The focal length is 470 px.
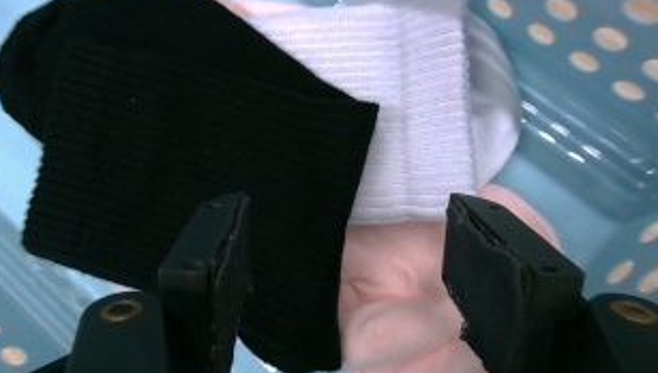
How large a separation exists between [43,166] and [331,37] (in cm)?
10.2

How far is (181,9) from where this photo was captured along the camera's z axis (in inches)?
5.92

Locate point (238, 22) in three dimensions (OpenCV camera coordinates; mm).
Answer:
(-29, -53, 150)

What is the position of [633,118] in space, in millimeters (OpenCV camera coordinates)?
(94, -21, 148)

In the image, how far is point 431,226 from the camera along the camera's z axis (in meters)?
0.151

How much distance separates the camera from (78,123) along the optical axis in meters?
0.146

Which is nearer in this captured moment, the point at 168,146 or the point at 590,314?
the point at 590,314

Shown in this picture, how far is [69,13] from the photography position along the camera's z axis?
15.5 cm

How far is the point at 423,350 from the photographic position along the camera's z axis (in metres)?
0.146

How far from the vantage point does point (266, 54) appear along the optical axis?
0.477ft

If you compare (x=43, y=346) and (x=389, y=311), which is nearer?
(x=389, y=311)

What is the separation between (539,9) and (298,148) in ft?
0.259

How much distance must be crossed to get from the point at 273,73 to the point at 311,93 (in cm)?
1.4

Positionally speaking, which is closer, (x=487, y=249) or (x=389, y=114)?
(x=487, y=249)

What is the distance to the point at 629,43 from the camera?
125 mm

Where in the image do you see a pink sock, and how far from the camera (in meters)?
(408, 318), 0.145 meters

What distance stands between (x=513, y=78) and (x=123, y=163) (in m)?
0.130

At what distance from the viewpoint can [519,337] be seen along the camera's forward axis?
0.072 m

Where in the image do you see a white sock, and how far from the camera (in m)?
(408, 103), 0.143 m
